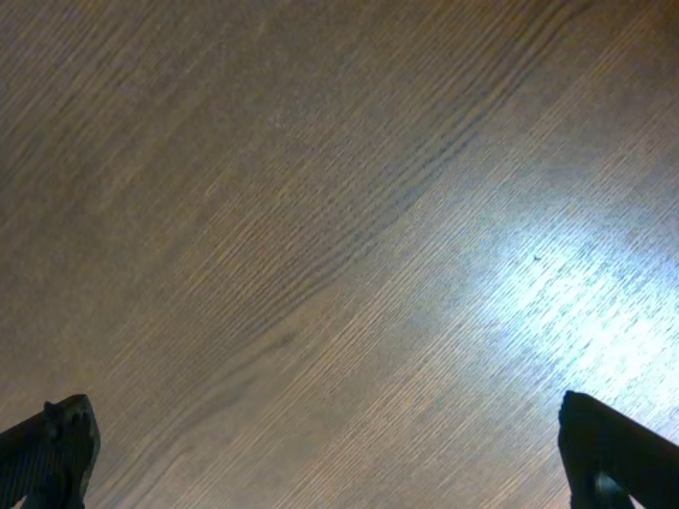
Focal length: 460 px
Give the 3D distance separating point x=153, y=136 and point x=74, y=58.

Roughly 5.9 centimeters.

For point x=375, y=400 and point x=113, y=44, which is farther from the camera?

Point x=375, y=400 is further away.

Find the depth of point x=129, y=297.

Roughly 26.6 centimeters from the viewpoint.

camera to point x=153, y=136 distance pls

It's about 25.5 centimeters away.

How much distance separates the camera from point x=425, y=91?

It's roughly 27.1 centimeters from the lens.

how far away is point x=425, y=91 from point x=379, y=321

They're about 14.1 centimeters apart.

